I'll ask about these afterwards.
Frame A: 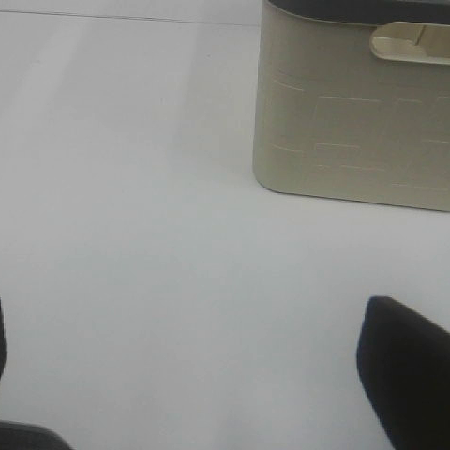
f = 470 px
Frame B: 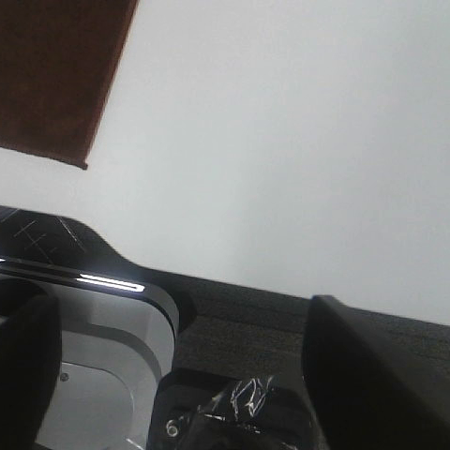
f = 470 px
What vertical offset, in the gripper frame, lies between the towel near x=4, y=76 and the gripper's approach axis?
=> Up 4.1 cm.
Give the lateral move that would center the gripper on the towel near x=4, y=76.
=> Left 11.9 cm.
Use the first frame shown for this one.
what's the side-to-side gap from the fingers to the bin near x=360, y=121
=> Right 14.8 cm.
